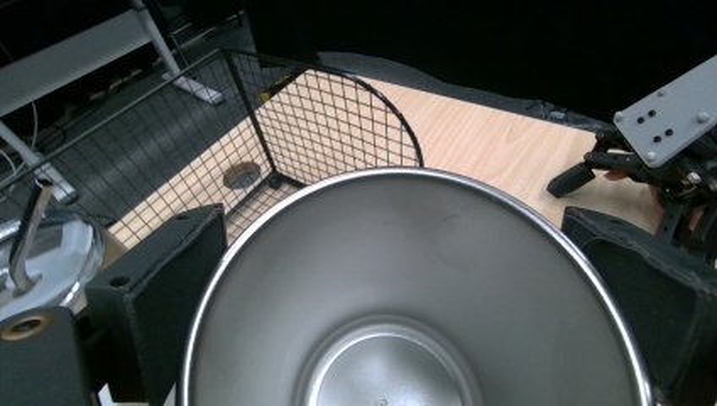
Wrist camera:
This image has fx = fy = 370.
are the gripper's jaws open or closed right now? open, spread wide
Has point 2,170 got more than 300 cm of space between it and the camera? no
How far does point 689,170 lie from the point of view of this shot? about 25.4 cm
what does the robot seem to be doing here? handling a round metal container
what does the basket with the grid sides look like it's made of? it looks like it's made of black metal wire.
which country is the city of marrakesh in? morocco
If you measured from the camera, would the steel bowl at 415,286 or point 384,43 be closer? the steel bowl at 415,286
